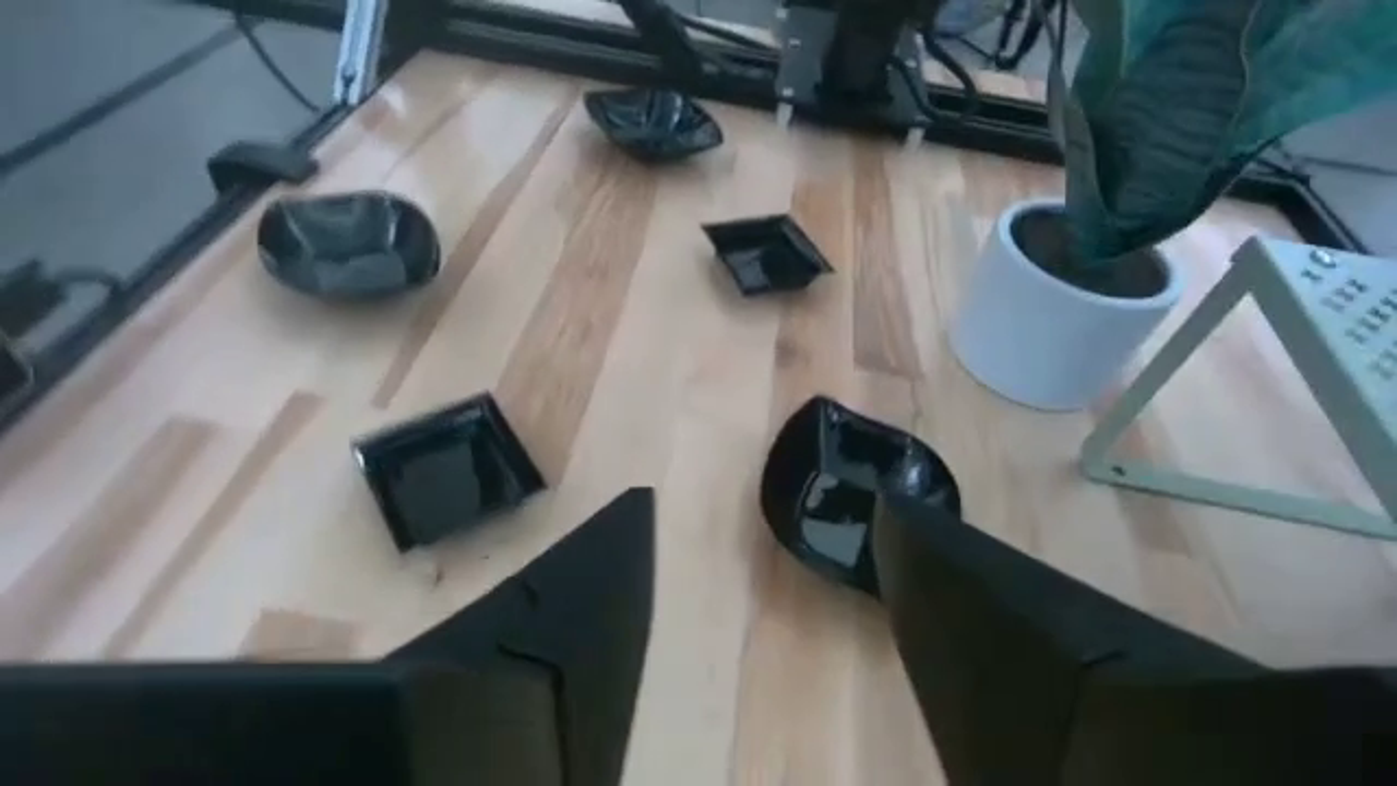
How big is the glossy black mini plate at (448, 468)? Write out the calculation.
Physical size ~ 6.1 cm
Edge pixels: (376, 499), (516, 439)
Size in pixels = sqrt((516 - 376)**2 + (499 - 439)**2) = 152 px
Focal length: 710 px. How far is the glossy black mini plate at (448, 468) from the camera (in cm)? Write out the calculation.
Distance = focal length * physical size / size in pixels = 710 * 6.1 / 152 = 28.5 cm
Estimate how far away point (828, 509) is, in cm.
30.0
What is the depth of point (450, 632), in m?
0.063
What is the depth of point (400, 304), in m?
0.378
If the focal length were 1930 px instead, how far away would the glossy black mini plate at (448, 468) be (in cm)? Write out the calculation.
Distance = focal length * physical size / size in pixels = 1930 * 6.1 / 152 = 77.5 cm
